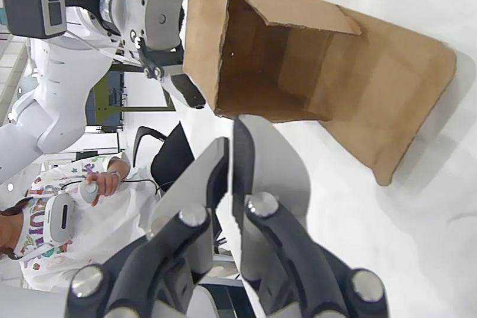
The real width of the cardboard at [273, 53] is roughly 8.1 cm.
